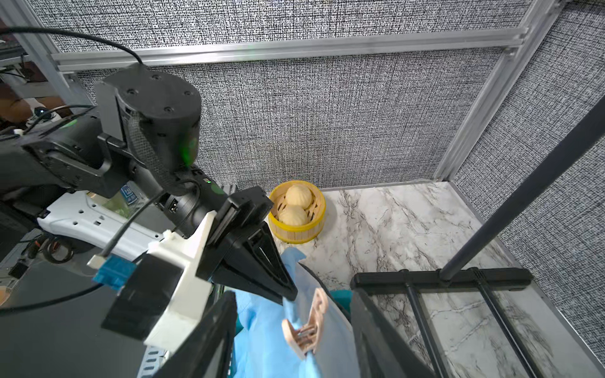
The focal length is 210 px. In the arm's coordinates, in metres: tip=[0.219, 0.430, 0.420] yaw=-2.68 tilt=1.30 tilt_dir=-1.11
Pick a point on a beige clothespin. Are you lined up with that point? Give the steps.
Beige clothespin: pixel (307, 327)
Spot straight below the gripper: (296, 352)
Offset right in the picture: about 0.008 m
Offset up in the picture: about 0.015 m
Picture right, in the arm's axes = (cos(yaw), sin(yaw)) = (cos(-2.68), sin(-2.68)) = (-0.895, -0.445)
Picture up, in the arm's axes = (-sin(yaw), cos(yaw)) = (0.445, -0.895)
Move = offset right * picture right + offset up * picture up = 0.008 * (-0.895, -0.445) + 0.015 * (0.445, -0.895) = (0.000, -0.017) m
Goal = tip + move = (0.219, 0.430) + (0.000, -0.017) = (0.219, 0.413) m
Length of the move = sqrt(0.000^2 + (-0.017)^2) = 0.017 m
Lined up (within 0.02 m)? 0.017 < 0.02, so yes
